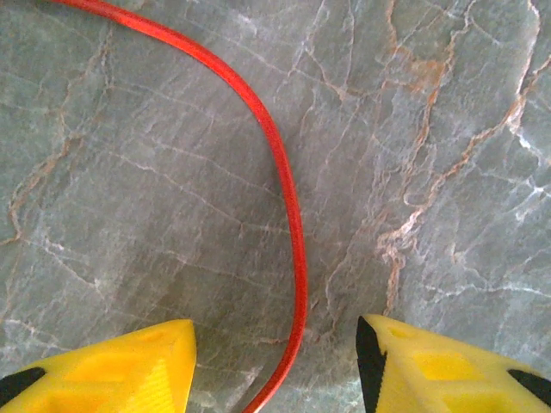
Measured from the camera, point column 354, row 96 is 89 mm away.
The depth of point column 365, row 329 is 85 mm.
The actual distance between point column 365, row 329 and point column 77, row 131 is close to 89 mm.
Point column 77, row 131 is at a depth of 85 mm.
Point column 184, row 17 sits 84 mm from the camera.
